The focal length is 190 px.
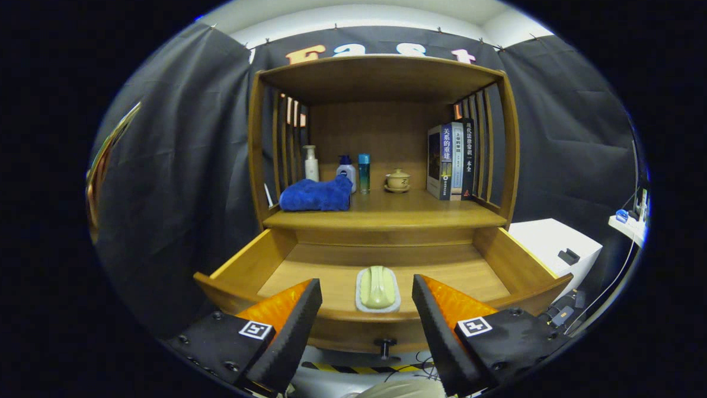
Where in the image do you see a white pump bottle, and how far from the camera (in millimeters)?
(310,163), 613 millimeters

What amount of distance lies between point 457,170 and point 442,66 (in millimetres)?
326

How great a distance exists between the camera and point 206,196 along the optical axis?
814 mm

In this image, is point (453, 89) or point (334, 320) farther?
point (453, 89)

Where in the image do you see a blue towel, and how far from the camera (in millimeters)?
(316,196), 433 millimeters

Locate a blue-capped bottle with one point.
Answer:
(346, 171)

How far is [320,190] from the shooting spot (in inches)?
17.54

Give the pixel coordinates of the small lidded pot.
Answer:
(397, 180)

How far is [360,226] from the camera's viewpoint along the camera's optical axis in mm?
363

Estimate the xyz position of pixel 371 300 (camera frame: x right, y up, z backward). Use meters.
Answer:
(0.026, -0.190, -0.277)

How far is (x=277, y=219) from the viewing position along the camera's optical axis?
406mm

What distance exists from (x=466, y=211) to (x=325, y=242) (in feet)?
1.208

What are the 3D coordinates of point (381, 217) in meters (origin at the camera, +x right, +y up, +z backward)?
(0.058, -0.044, -0.403)

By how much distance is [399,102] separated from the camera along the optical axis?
60.8cm

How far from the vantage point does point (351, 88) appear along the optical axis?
47.8cm

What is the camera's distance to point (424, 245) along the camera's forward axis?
18.35 inches

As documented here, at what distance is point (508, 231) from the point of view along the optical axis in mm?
321

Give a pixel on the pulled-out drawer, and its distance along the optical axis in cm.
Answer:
(243, 267), 28.6 cm

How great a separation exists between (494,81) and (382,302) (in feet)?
1.972

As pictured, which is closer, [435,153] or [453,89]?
[453,89]

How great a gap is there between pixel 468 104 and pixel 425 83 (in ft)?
0.545
